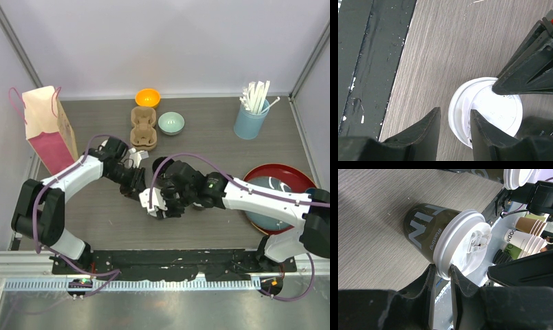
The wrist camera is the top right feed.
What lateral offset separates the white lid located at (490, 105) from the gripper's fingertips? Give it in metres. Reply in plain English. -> Laterally, the white lid located at (490, 105) lies away from the gripper tips by 0.041 m to the right.
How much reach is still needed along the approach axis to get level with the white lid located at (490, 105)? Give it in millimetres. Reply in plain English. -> Along where the gripper points, the separation between its tips and the white lid located at (490, 105) is 24 mm.
